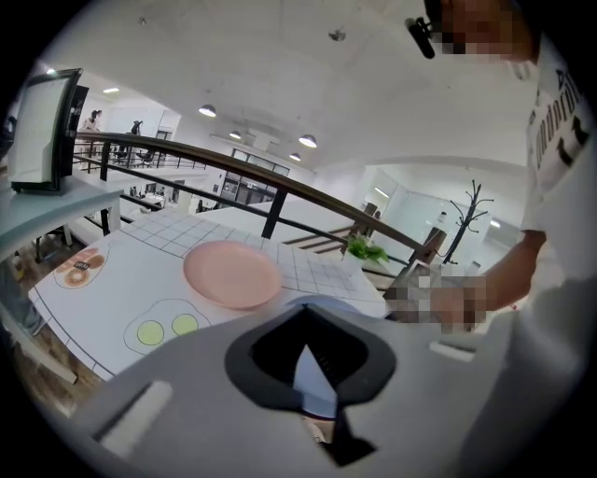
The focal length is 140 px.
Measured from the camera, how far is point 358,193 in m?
3.27

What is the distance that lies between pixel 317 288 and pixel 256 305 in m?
0.22

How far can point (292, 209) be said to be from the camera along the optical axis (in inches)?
90.56

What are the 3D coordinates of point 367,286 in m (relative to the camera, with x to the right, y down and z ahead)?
(0.309, 0.227, 0.579)

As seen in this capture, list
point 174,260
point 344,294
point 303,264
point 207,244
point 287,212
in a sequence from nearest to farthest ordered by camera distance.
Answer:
1. point 174,260
2. point 207,244
3. point 344,294
4. point 303,264
5. point 287,212

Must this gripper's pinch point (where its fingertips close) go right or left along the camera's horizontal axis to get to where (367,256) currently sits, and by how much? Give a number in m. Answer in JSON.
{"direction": "right", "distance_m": 0.301}

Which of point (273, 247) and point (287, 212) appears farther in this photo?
point (287, 212)

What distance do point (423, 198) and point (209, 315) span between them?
4.55m

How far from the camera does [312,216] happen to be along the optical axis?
243.8cm

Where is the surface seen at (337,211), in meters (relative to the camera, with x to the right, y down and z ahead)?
(0.229, -0.152, 0.835)

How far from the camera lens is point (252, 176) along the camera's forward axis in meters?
0.68

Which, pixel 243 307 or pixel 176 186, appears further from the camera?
pixel 176 186

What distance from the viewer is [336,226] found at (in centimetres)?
259.1

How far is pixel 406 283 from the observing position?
0.24 meters

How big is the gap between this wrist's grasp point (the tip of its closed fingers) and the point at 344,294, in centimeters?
40.7

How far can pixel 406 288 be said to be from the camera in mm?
238

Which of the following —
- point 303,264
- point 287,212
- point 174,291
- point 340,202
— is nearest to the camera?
point 174,291

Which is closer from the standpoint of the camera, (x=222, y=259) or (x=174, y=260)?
(x=174, y=260)

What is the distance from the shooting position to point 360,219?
0.88 meters

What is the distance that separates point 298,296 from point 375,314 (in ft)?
0.94

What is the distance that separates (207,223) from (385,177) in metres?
4.36

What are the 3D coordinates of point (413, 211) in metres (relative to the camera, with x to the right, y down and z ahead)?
(3.106, -0.677, 3.176)

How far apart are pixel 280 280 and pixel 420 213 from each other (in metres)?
4.18

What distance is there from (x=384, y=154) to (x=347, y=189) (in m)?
1.51

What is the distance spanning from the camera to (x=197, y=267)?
297 millimetres

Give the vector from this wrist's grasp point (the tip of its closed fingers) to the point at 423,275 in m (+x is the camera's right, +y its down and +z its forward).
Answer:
(0.241, 0.026, 0.111)

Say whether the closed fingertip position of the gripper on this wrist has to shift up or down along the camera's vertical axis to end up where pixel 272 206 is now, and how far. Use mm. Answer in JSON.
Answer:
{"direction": "up", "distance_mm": 219}
